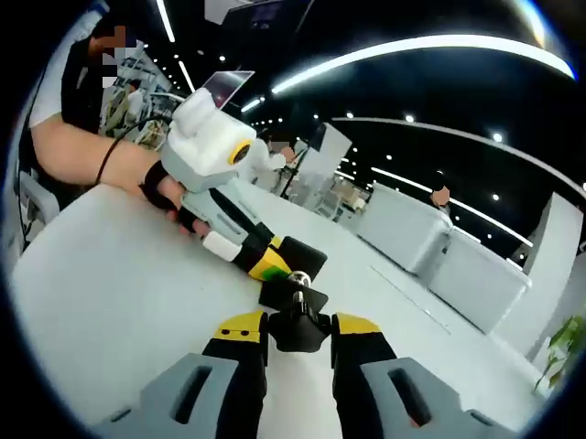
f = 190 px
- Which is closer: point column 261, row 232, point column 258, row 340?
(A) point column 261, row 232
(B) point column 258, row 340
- (B)
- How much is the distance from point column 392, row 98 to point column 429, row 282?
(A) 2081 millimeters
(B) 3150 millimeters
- (B)
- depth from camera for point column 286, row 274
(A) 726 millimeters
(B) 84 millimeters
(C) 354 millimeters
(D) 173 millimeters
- (D)
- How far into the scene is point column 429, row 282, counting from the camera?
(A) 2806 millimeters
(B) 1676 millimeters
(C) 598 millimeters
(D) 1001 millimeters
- (C)
